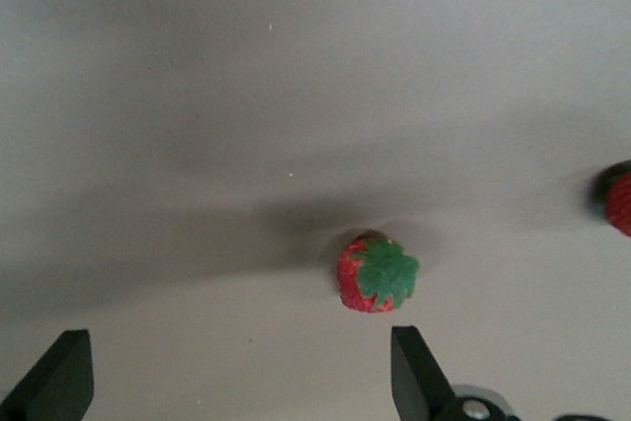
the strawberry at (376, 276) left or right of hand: Right.
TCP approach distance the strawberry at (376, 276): 3 cm.
